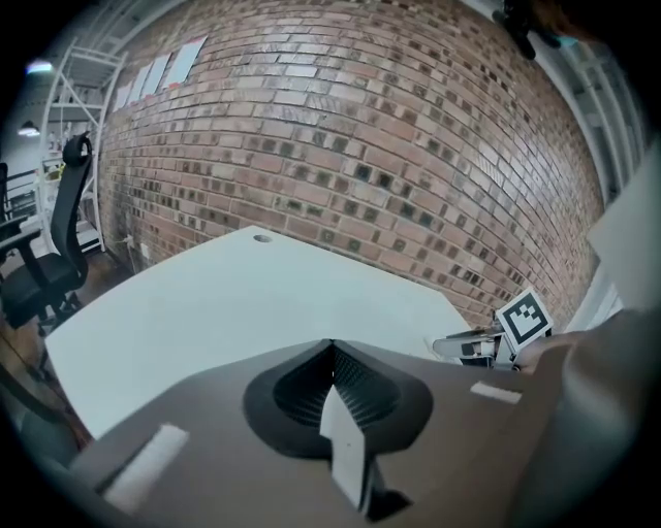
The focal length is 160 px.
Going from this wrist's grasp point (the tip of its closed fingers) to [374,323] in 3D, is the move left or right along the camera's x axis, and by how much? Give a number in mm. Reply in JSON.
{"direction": "right", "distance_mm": 78}

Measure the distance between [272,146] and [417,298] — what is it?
0.688 metres

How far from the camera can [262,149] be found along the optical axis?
0.438m

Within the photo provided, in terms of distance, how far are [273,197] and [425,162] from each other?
530mm

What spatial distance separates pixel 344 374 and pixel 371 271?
0.442 meters

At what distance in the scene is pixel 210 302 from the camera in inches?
7.54

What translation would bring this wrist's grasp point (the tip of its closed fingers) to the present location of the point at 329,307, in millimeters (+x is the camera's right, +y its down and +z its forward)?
(-6, 31, 170)

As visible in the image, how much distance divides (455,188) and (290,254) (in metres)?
0.606

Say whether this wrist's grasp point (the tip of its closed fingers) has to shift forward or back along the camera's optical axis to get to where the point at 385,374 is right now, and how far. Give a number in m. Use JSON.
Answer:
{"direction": "back", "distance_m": 0.051}

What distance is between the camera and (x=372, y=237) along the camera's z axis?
20.84 inches

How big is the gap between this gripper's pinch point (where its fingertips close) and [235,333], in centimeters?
14.3

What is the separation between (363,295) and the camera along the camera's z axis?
1.167ft

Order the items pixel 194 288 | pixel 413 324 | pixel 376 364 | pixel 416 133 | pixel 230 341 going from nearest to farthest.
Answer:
pixel 376 364 → pixel 230 341 → pixel 194 288 → pixel 413 324 → pixel 416 133

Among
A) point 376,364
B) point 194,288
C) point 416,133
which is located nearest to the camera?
point 376,364

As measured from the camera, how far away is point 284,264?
36.6cm

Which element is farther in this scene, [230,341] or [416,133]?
[416,133]

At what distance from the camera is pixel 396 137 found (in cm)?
39.3

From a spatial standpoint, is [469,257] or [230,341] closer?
[230,341]

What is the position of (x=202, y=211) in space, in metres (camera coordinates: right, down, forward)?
(-0.539, -0.218, 0.539)

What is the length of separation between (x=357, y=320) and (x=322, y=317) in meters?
0.068

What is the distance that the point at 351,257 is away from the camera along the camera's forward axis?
0.563 metres

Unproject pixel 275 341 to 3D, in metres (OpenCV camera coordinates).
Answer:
(-0.070, 0.103, 0.182)

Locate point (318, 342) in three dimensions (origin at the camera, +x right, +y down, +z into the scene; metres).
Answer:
(-0.007, 0.056, 0.100)

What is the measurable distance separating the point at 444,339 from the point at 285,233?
54.7cm

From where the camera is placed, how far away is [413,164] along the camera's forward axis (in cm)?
42.0

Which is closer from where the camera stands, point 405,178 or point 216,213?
point 405,178

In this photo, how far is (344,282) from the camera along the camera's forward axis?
1.268 ft
